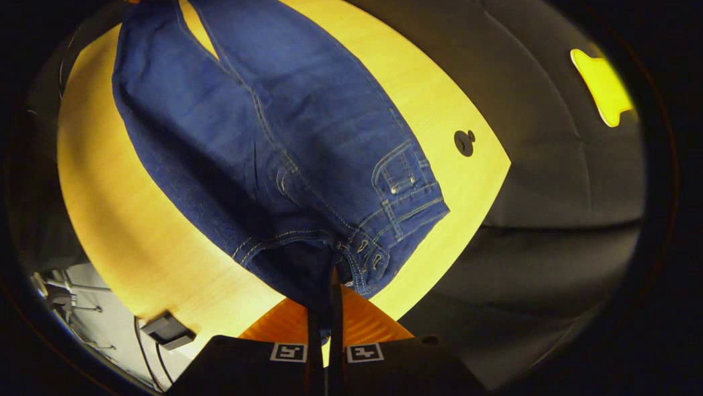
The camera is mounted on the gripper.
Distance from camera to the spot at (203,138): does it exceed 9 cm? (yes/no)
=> yes
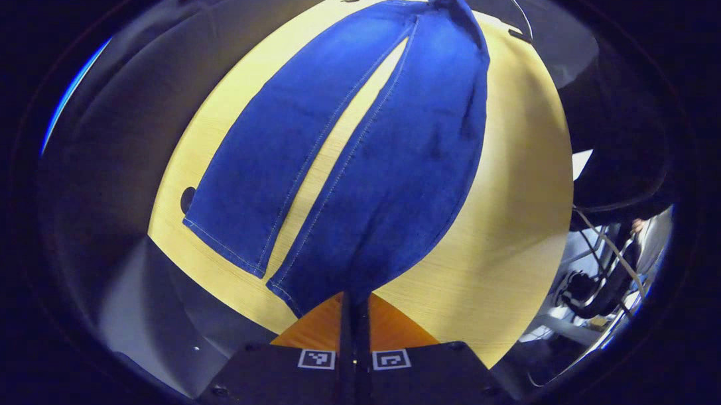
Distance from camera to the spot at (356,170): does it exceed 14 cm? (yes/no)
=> yes
